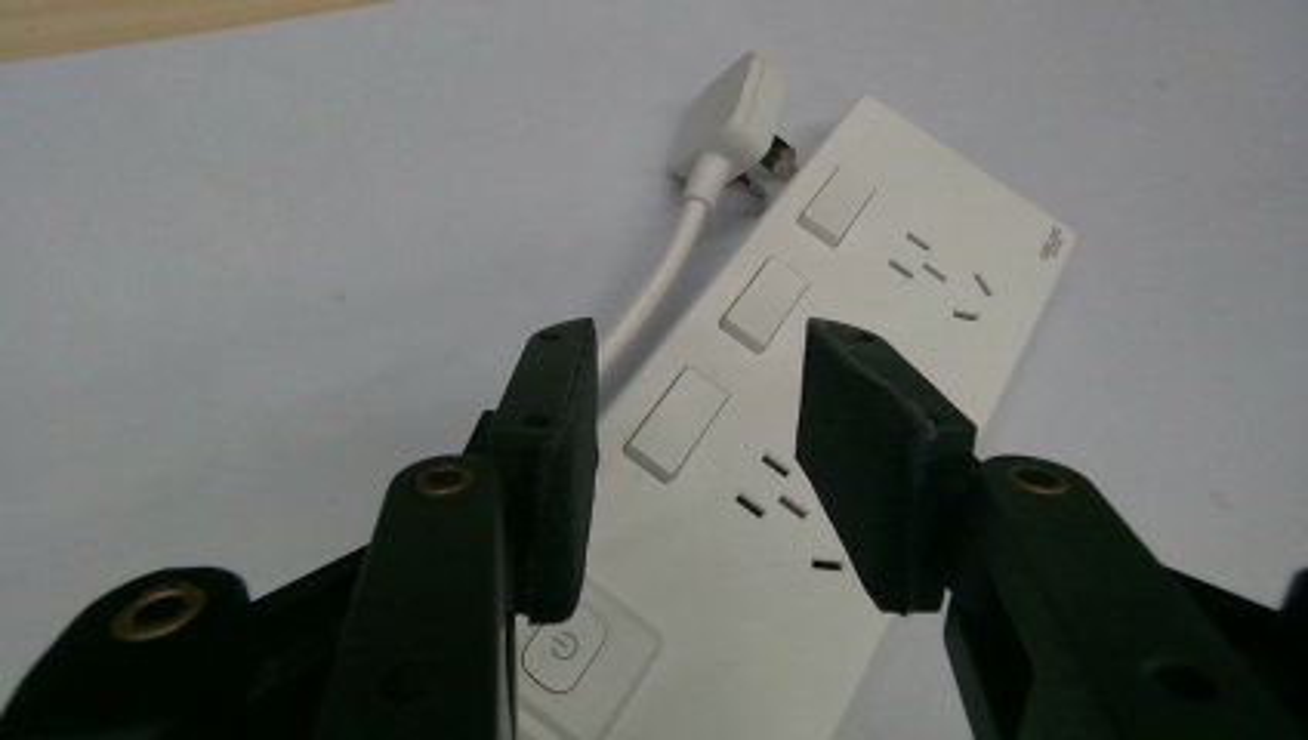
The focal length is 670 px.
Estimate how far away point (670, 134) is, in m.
0.237
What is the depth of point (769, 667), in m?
0.149
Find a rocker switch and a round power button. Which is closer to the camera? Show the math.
Rocker switch: pixel (674, 423), depth ~ 16.9 cm
Round power button: pixel (569, 649), depth ~ 14.3 cm
Compare the depths: 14.3 < 16.9
Closer to the camera: round power button
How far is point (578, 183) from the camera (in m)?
0.222
